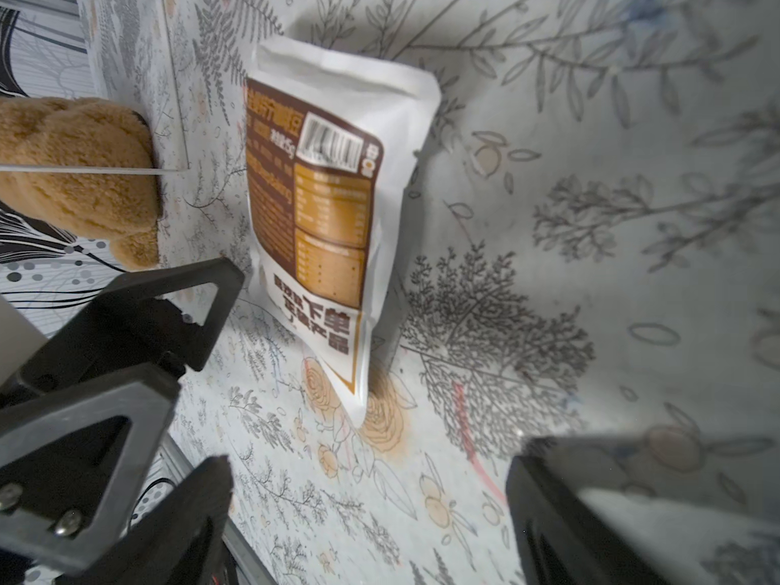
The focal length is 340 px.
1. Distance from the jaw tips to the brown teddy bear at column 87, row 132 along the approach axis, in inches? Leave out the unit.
10.0
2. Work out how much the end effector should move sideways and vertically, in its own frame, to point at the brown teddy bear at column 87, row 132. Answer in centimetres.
left by 24.8, up by 6.4
